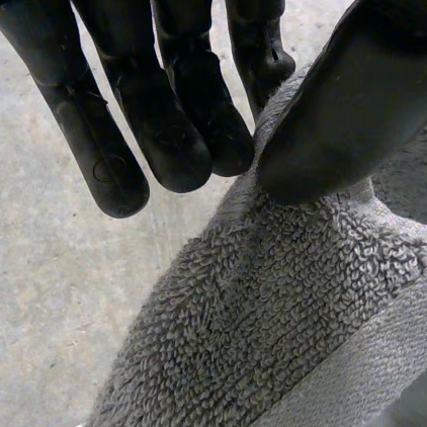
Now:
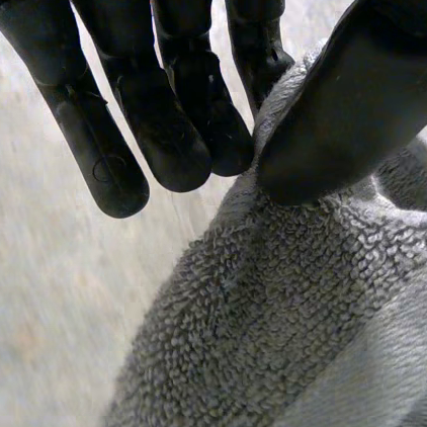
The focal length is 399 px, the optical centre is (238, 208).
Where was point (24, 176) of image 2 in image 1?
out of view
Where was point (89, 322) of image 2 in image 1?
[39, 160]
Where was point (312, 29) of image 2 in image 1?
out of view
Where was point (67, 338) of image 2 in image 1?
[17, 171]
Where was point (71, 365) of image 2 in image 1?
[21, 195]
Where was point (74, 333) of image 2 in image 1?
[24, 168]
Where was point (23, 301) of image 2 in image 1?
out of view
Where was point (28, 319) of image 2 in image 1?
out of view
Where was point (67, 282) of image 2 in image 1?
[18, 123]
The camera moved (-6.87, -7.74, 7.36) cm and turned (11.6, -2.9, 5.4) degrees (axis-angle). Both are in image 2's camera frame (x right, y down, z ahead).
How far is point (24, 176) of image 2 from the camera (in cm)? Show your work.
Match in image 1: out of view, so can't triangulate
Depth by eye ≈ 55.8 cm
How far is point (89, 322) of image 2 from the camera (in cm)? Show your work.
Match in image 1: (39, 160)
Lens distortion: small
With the camera's turn undone = (39, 160) rotated by (-11.6, 2.9, -5.4) degrees = (64, 259)
Shift in y = 259 − 322 = -63 px
Pixels from centre = 259 − 208 = 51 px
Depth = (focal length × move down − pixels from centre × move ahead) ÷ shift = (399 × (-7.74) − 51 × 7.36) ÷ (-63) = (-3088.26 − 375.36) ÷ (-63) = -3463.62 ÷ (-63) = 55.0 cm
